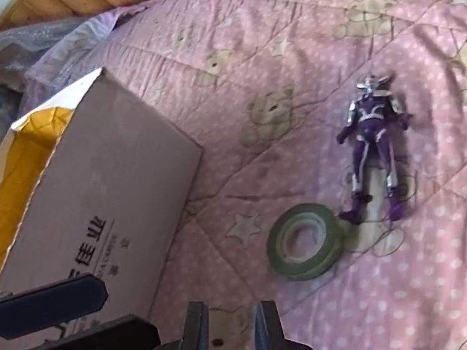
Q1. Which direction, right or left, would a camera pan that heads toward the dark green tape roll?
A1. right

Q2. Where should a robot be, right or left of the dark green tape roll, to push it away from the side edge of the picture it's nearest?
A2. right

